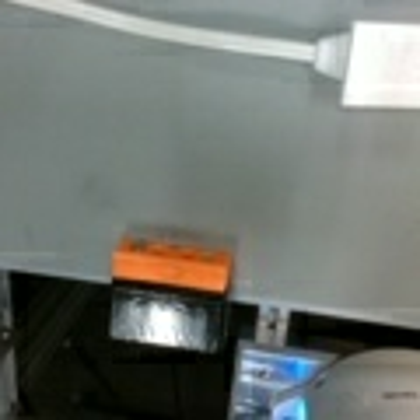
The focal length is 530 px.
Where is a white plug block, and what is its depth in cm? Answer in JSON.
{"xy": [383, 57], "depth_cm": 19.8}
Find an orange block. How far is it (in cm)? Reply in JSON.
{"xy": [145, 260], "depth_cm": 25.8}
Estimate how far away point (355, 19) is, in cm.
21.7
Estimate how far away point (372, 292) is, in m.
0.264
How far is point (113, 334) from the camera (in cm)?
27.5
